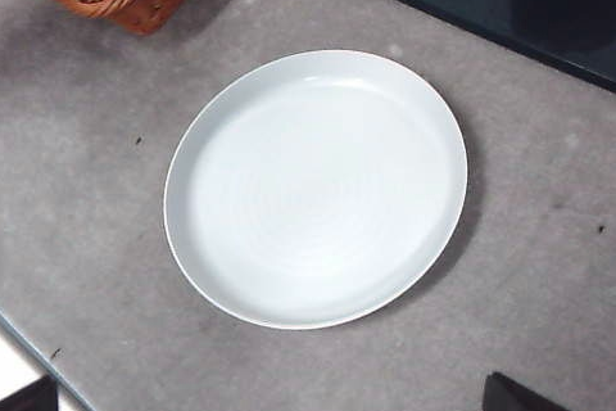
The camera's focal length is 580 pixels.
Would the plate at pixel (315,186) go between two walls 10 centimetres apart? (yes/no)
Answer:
no
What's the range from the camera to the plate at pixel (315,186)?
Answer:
363 millimetres
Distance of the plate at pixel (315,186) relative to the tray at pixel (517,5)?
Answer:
172 millimetres
